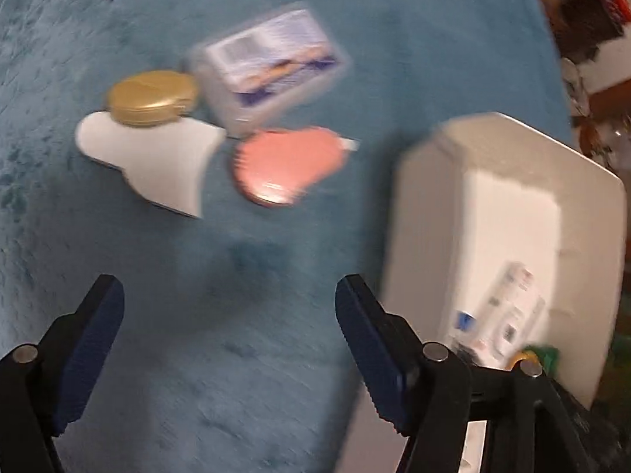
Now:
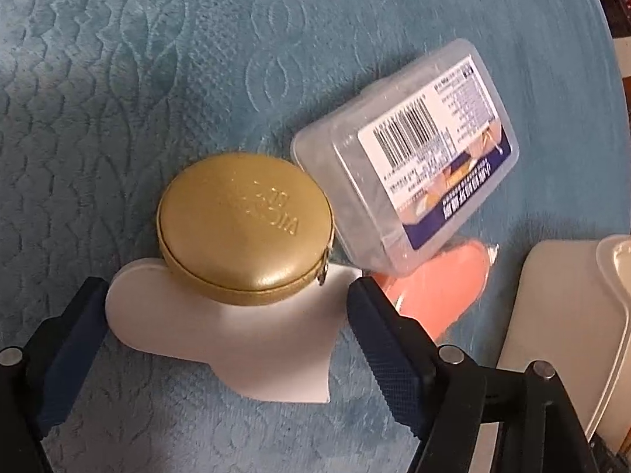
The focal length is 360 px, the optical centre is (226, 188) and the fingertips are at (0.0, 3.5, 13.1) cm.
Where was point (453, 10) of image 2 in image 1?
out of view
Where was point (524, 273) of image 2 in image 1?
[398, 169]
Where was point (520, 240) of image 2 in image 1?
[393, 146]
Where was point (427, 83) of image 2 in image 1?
[263, 24]
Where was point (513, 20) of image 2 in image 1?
out of view
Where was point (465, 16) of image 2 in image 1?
out of view
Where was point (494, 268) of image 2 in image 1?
[359, 158]
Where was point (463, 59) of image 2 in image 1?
[297, 11]
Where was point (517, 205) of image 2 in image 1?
[386, 118]
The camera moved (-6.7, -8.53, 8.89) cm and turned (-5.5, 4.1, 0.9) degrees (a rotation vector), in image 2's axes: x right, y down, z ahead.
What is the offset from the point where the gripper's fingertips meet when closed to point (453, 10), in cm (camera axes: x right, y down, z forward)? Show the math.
In image 1: out of view, so can't triangulate
Depth ≈ 15.4 cm
Right of the camera ≈ 12.8 cm
Down from the camera ≈ -10.0 cm
Offset = (right, down, depth) − fingertips = (12.8, -10.0, 15.4) − (0.0, 3.5, 13.1) = (12.8, -13.5, 2.3) cm
Is that point where the fingertips would close? no
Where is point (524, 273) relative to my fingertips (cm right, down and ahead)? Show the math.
In image 1: (398, 169)
Lens distortion: too large to triangulate
Depth ≈ 15.0 cm
Right of the camera ≈ 17.3 cm
Down from the camera ≈ 5.0 cm
Offset = (right, down, depth) − fingertips = (17.3, 5.0, 15.0) − (0.0, 3.5, 13.1) = (17.3, 1.5, 1.9) cm
Is that point where the fingertips would close? no
